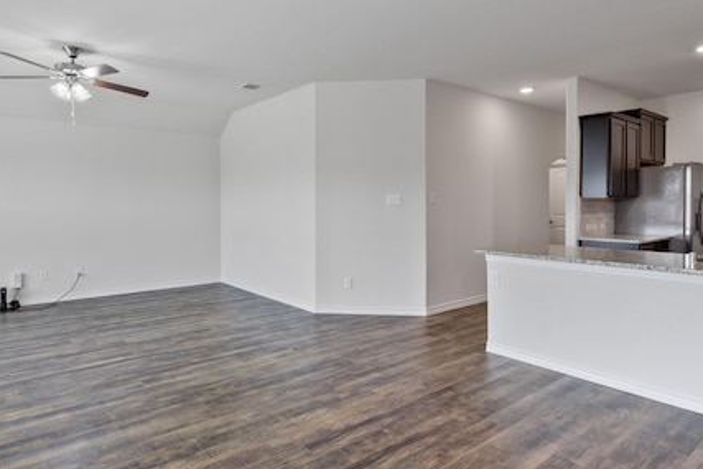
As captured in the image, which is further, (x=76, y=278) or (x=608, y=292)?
(x=76, y=278)

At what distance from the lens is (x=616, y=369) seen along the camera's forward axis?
3.31 m

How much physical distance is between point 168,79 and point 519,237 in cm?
492

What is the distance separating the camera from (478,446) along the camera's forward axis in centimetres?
253

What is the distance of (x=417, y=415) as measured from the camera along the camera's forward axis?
9.48ft

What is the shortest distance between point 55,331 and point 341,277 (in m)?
3.03

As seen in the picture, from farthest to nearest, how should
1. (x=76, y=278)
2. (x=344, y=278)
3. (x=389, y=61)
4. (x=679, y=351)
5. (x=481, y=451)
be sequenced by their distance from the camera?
(x=76, y=278), (x=344, y=278), (x=389, y=61), (x=679, y=351), (x=481, y=451)

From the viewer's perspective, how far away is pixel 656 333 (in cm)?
311

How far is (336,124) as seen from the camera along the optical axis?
17.2 ft

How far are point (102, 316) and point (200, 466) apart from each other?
3.66 meters

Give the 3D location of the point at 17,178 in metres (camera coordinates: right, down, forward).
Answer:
(-4.25, -0.72, 5.85)

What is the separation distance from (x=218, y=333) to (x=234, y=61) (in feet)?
8.78

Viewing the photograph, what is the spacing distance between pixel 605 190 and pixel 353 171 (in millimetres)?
2749

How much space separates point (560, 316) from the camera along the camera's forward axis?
3612mm

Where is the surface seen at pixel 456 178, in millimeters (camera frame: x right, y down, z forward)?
(1263, -680, 5505)

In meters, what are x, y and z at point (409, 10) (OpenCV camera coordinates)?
(0.40, -1.57, 3.17)

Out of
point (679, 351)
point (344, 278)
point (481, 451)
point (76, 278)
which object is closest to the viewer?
point (481, 451)

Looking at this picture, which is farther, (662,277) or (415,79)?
(415,79)

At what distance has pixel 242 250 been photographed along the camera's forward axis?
6.96 meters

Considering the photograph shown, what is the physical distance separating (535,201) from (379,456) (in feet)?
17.0

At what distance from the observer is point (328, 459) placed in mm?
2422

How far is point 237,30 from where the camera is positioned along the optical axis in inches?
140

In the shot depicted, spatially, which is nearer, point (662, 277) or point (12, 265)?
point (662, 277)
